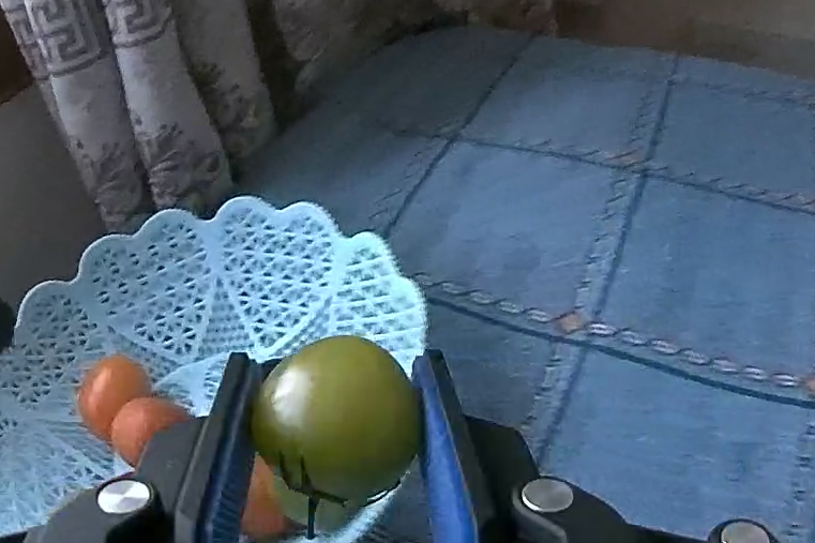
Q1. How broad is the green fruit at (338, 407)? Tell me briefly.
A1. 0.028 m

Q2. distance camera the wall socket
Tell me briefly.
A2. Approximately 0.880 m.

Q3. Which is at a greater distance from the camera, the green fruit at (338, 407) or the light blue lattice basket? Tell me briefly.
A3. The light blue lattice basket lies farther out.

